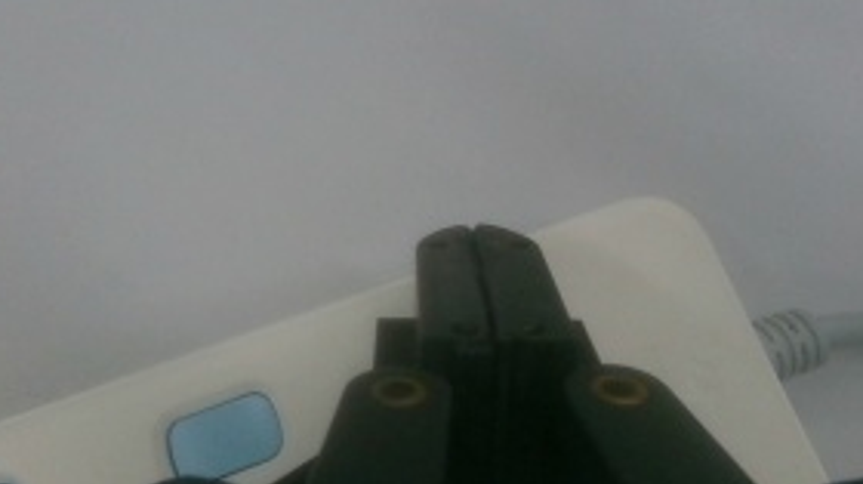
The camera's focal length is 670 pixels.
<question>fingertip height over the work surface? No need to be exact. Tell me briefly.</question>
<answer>The tool tip's height over the work surface is 4 centimetres.</answer>
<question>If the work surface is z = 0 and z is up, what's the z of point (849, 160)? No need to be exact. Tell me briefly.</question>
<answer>Relative to the work surface, the height of point (849, 160) is 0 centimetres.</answer>
